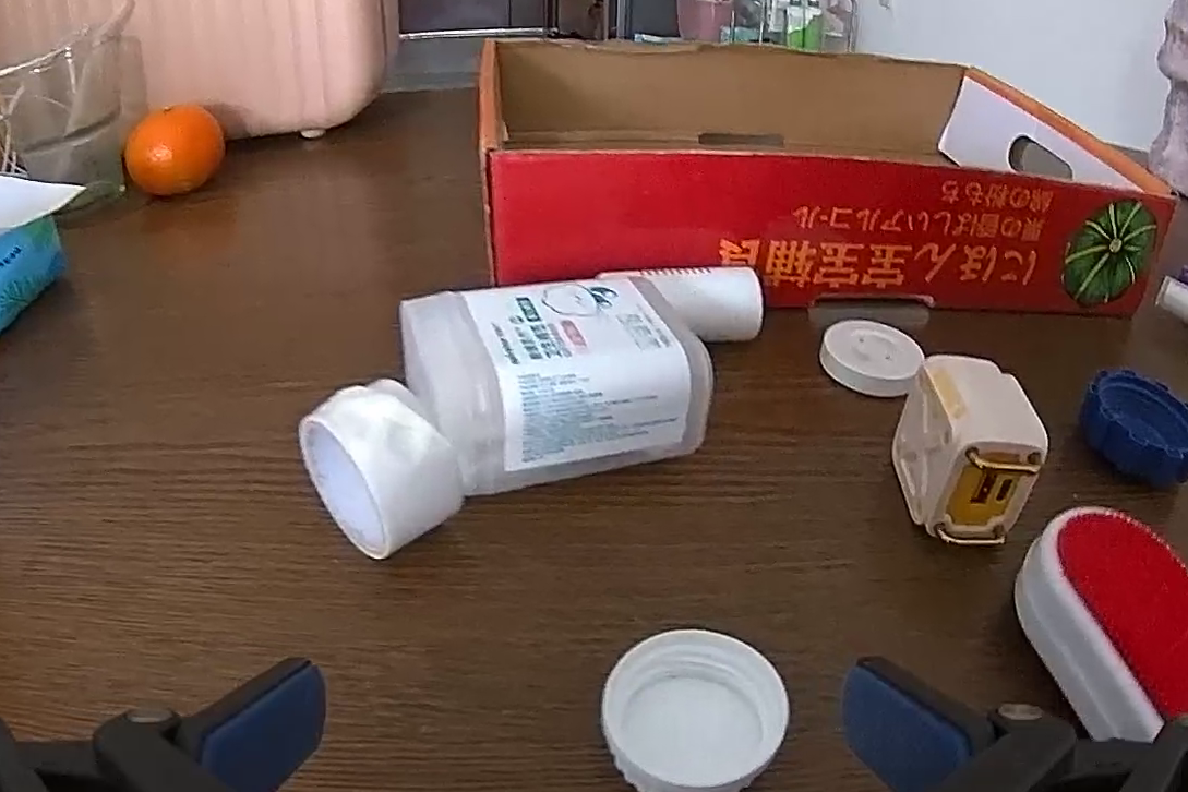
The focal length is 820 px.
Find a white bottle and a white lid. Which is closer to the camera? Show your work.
White bottle: pixel (565, 381), depth ≈ 22.4 cm
White lid: pixel (692, 700), depth ≈ 17.9 cm
Comparison: 17.9 < 22.4
Closer: white lid
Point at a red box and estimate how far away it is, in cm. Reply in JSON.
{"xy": [838, 174], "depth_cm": 29.0}
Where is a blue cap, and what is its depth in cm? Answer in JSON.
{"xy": [1147, 434], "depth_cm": 25.8}
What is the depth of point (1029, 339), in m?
0.326
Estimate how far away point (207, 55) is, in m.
0.452
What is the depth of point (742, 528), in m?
0.238
